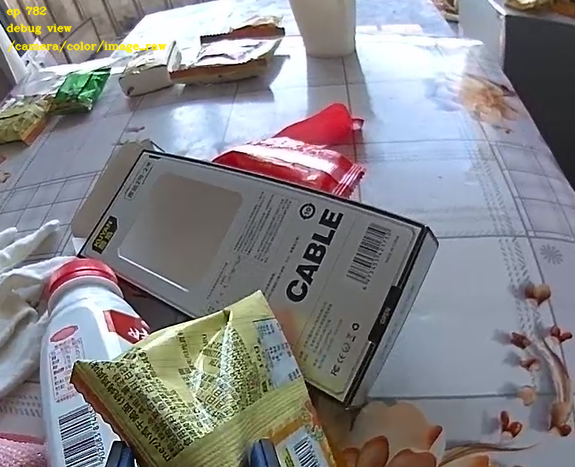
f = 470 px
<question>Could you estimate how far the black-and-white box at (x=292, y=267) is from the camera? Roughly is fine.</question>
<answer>About 21 cm</answer>
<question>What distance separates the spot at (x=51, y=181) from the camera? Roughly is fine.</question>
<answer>About 37 cm</answer>
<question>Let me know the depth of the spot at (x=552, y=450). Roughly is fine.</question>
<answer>About 17 cm</answer>
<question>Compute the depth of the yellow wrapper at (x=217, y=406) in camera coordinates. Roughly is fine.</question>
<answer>About 11 cm</answer>
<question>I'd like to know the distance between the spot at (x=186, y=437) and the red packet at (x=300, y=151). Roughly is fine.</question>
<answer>About 20 cm</answer>
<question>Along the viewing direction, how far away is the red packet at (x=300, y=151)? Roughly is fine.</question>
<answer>About 28 cm</answer>
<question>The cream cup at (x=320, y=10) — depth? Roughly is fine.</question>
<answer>About 42 cm</answer>
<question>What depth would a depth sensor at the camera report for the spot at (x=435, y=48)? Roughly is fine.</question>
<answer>About 46 cm</answer>
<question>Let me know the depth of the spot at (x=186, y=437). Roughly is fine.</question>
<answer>About 10 cm</answer>
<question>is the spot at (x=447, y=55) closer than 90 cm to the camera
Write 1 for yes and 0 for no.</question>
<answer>1</answer>
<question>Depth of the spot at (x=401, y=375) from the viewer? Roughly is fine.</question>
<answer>About 21 cm</answer>
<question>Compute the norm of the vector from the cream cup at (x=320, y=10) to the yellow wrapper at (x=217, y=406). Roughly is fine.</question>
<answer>About 41 cm</answer>
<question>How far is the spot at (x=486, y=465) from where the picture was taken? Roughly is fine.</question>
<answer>About 17 cm</answer>
